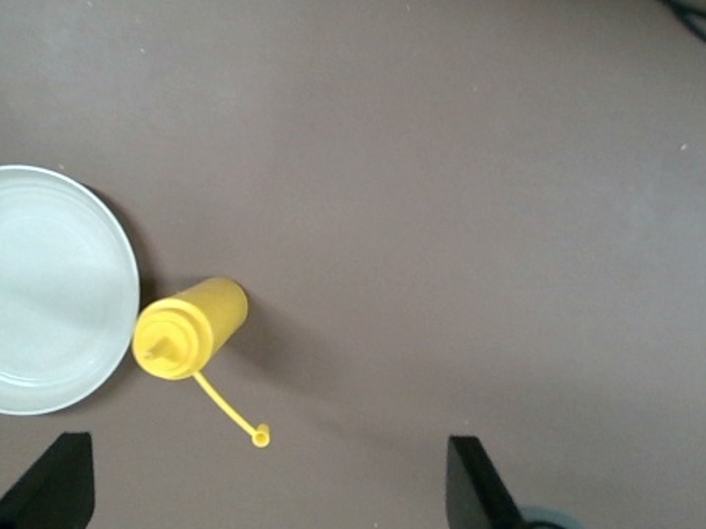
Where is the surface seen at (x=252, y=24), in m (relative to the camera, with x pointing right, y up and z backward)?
(-0.079, 0.189, -0.462)

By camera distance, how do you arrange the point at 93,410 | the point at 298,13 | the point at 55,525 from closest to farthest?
1. the point at 55,525
2. the point at 298,13
3. the point at 93,410

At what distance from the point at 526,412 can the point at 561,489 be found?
6.7 centimetres

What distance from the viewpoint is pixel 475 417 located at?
0.491 meters

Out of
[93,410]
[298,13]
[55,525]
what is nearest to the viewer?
[55,525]

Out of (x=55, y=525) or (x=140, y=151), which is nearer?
(x=55, y=525)

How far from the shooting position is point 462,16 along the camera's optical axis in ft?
1.511

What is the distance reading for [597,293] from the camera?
481 millimetres

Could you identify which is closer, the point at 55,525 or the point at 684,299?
the point at 55,525

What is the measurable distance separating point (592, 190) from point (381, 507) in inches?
11.85

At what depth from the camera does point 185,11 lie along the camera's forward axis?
0.461 meters

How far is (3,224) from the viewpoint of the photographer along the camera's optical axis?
472mm

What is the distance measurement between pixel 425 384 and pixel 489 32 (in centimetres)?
27.8

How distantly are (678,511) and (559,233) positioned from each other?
23.7cm

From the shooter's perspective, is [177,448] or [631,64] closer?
[631,64]

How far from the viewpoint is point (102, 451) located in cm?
49.8

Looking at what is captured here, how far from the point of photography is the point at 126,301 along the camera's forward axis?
47.0 cm

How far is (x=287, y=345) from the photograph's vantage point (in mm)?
486

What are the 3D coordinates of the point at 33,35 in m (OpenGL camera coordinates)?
(-0.259, 0.186, -0.465)

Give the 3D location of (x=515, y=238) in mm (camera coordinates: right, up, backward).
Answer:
(125, 21, -477)

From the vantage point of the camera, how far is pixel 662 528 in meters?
0.499

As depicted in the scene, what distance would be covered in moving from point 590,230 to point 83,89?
416mm

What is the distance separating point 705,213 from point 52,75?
52.4 centimetres
